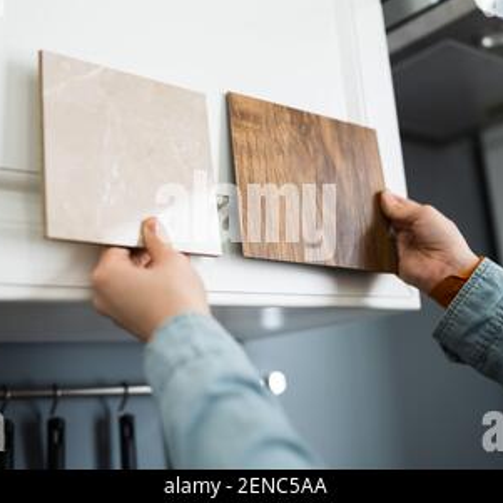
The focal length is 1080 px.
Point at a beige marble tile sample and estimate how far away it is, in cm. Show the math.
Location: (124, 157)
Edges: (40, 52), (214, 254)
Size in pixels = sqrt((214 - 40)^2 + (254 - 52)^2) = 267 px
True size ≈ 20.0 cm
Distance from the camera = focal length * true size / size in pixels = 1080 * 20.0 / 267 = 80.9 cm
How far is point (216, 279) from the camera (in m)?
0.844
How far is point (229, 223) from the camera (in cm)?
86.7
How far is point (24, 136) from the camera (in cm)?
78.8
